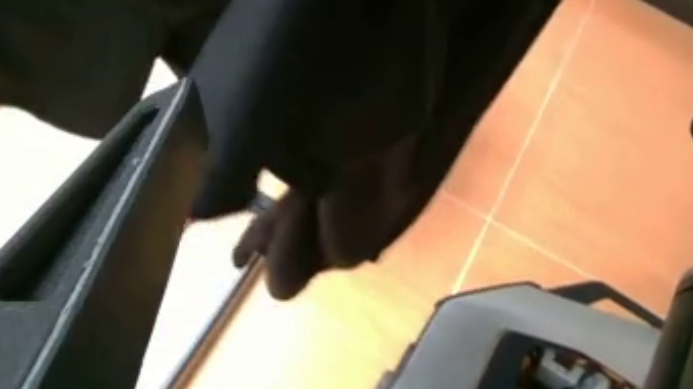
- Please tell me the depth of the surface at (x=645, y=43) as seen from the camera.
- 65.6 inches.
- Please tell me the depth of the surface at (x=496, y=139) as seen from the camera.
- 59.1 inches.
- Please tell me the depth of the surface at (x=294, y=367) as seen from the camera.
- 48.9 inches.
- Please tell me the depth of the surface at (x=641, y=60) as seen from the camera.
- 64.7 inches.
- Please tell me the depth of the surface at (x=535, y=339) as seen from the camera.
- 41.1 inches.
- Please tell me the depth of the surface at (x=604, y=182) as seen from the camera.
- 58.4 inches.
